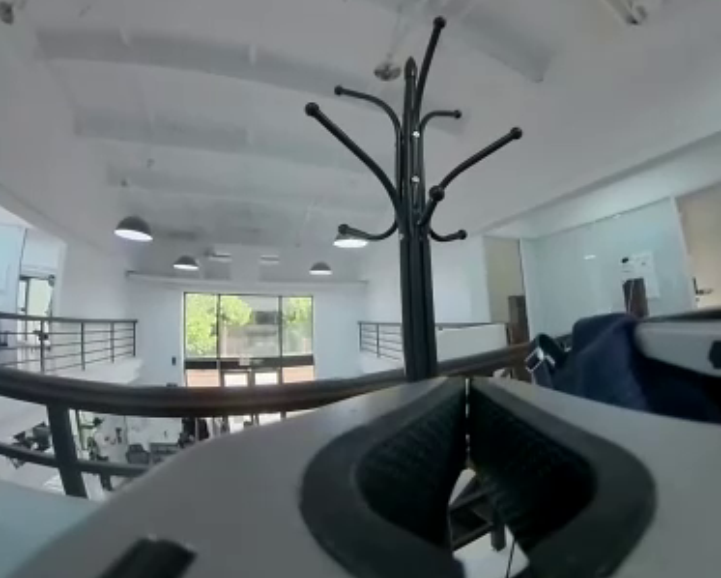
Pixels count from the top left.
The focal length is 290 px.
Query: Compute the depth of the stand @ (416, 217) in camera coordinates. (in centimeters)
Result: about 45.9 centimeters
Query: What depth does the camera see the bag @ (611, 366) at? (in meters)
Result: about 0.147 meters
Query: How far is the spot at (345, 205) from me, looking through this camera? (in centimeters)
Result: about 526.9 centimeters
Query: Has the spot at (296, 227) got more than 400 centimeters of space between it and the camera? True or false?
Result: true
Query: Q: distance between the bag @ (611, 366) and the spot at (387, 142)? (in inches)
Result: about 160.3 inches
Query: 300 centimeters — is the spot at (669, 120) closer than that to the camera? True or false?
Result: true
